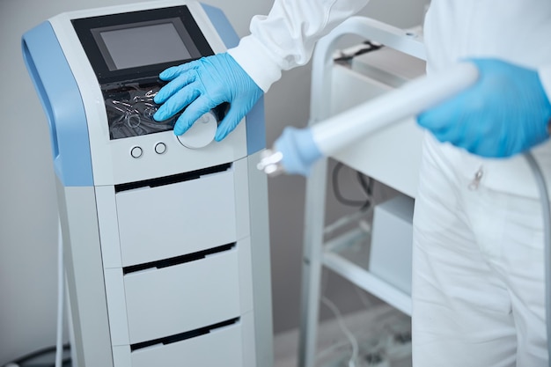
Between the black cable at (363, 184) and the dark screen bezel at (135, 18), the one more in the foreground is the dark screen bezel.
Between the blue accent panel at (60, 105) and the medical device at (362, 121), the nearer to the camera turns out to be the medical device.
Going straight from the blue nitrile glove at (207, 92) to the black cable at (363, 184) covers 0.70 m.
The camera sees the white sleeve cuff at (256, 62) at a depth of 1.66 m.
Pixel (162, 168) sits 1.60 m from the camera.
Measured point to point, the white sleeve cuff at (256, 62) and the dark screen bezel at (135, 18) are 0.19 m apart.
